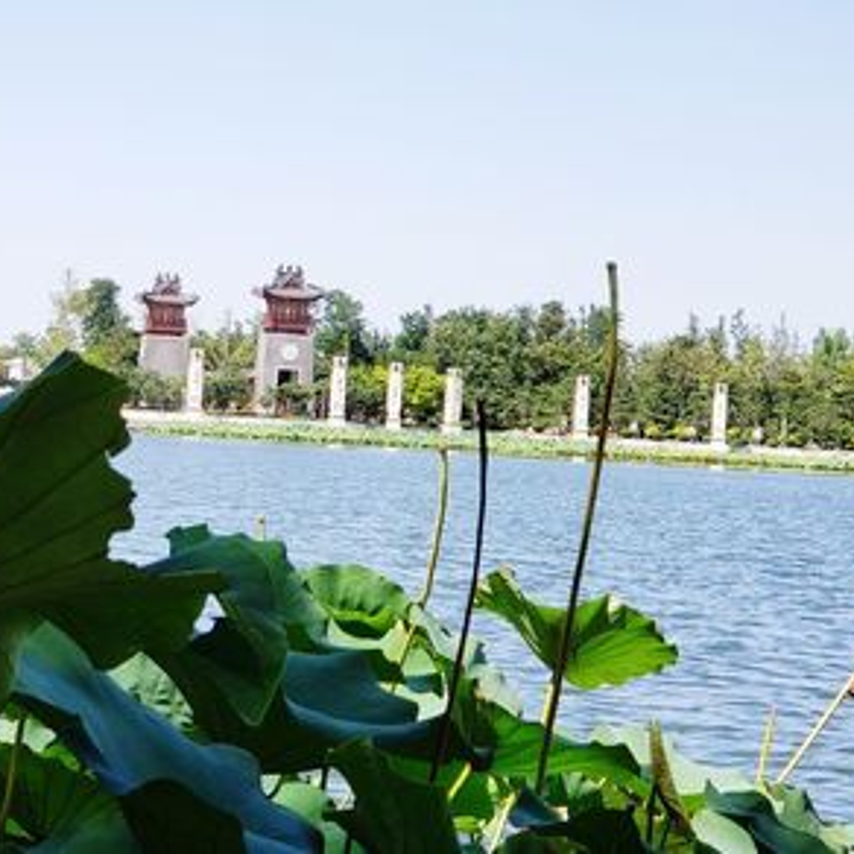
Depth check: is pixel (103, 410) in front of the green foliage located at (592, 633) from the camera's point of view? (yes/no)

yes

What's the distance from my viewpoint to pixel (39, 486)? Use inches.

117.2 inches

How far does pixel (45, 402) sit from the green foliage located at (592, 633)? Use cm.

215.7 centimetres

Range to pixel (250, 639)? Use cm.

363.8 centimetres

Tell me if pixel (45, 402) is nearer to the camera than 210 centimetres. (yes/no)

no

